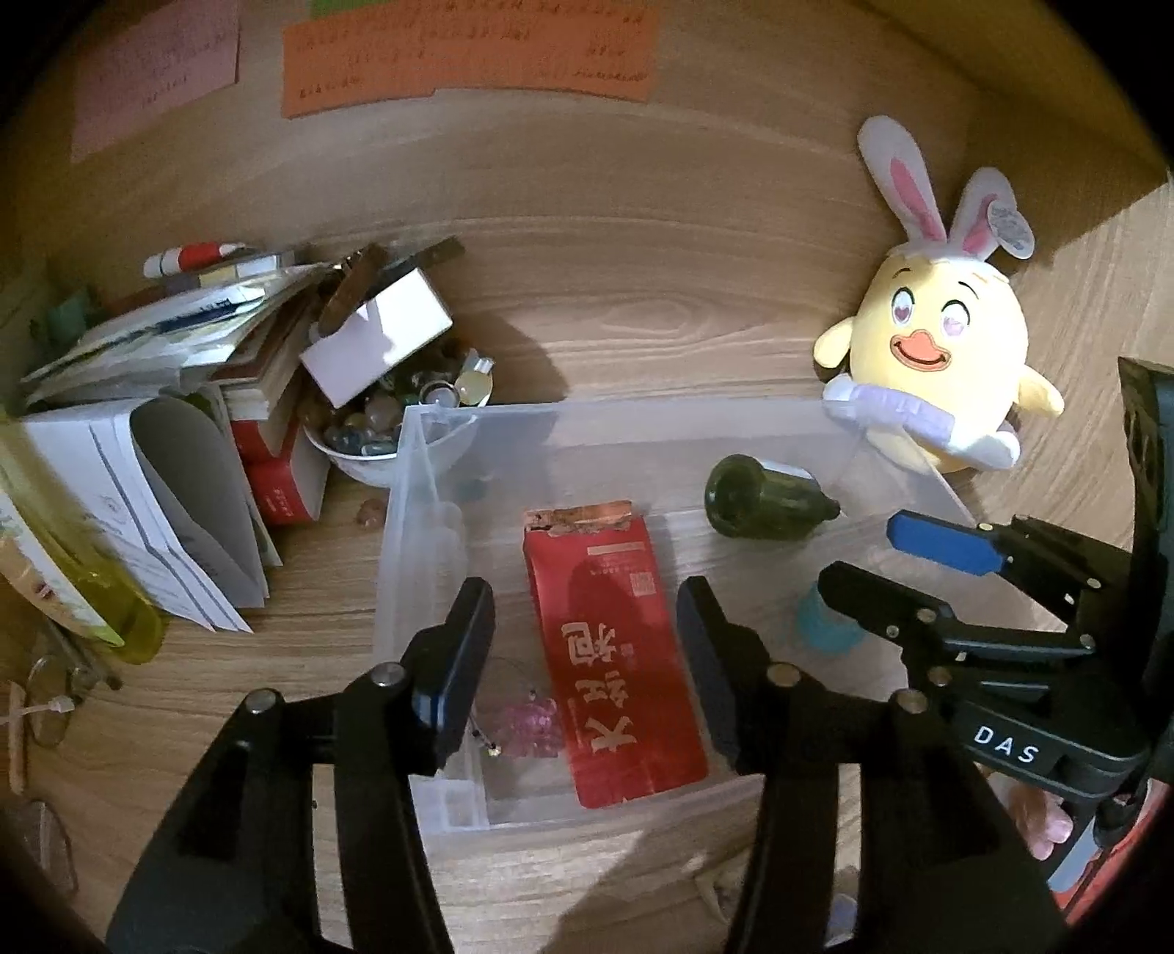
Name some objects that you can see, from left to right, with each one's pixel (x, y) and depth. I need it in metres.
- red book: [262, 441], 0.166 m
- red book: [289, 488], 0.189 m
- white bowl: [378, 470], 0.202 m
- white box: [408, 315], 0.187 m
- clear plastic bin: [464, 483], 0.208 m
- red book: [621, 693], 0.164 m
- dark green bottle: [745, 497], 0.206 m

